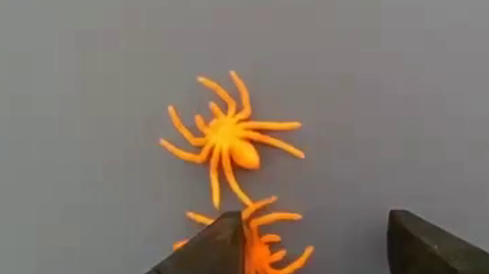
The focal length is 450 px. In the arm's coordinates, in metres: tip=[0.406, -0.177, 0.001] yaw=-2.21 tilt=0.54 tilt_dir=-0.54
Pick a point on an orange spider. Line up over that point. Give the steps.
Orange spider: at (231, 132)
Spot straight below the gripper: (312, 237)
Gap right in the image ≈ -0.022 m
Gap up in the image ≈ 0.027 m
Image right, in the arm's axes = (cos(yaw), sin(yaw)) = (cos(-2.21), sin(-2.21)) = (-0.597, -0.803)
Image up, in the arm's axes = (-sin(yaw), cos(yaw)) = (0.803, -0.597)
Move = gap right * image right + gap up * image up = -0.022 * (-0.597, -0.803) + 0.027 * (0.803, -0.597) = (0.035, 0.002) m
Target = tip + move = (0.406, -0.177) + (0.035, 0.002) = (0.441, -0.175) m
Distance to move = sqrt(0.035^2 + 0.002^2) = 0.035 m
Lined up before the move (within 0.02 m)? 0.035 >= 0.02, so no
